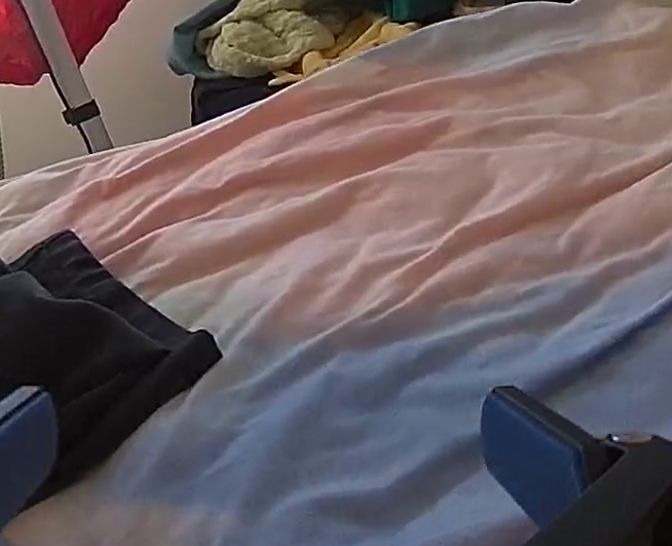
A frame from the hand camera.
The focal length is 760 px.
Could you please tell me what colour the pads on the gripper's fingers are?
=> The pads on the gripper's fingers are blue.
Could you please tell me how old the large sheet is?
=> I'm afraid I can't tell the sheet's age from a photo.
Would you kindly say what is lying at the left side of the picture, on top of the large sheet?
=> It is a piece of dark fabric that looks like a garment.
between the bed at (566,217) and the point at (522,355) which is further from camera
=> The bed at (566,217).
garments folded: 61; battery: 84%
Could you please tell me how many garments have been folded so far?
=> 61 garments
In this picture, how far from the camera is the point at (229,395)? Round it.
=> 0.37 meters.
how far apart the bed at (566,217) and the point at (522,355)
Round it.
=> 0.13 meters.
